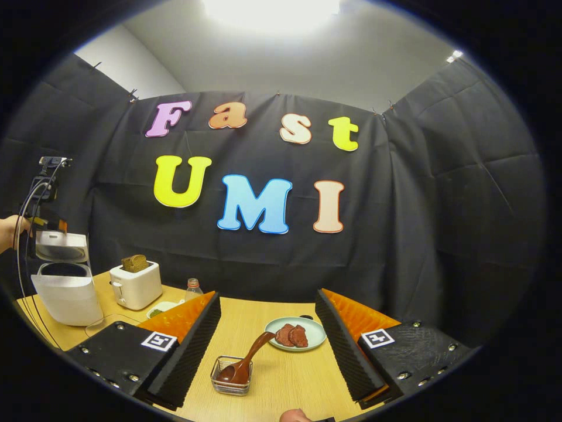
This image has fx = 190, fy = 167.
Query: is the point at (x=296, y=276) closer than 200 cm to the camera
Write 1 for yes and 0 for no.
Result: 1
Query: is the point at (x=298, y=156) closer than 60 cm to the camera
Write 1 for yes and 0 for no.
Result: 0
Query: is the point at (x=312, y=299) closer than 200 cm to the camera
Write 1 for yes and 0 for no.
Result: 1
Query: is the point at (x=283, y=343) closer than 60 cm to the camera
Write 1 for yes and 0 for no.
Result: 1
Query: is the point at (x=131, y=274) closer than 90 cm to the camera
Write 1 for yes and 0 for no.
Result: 1
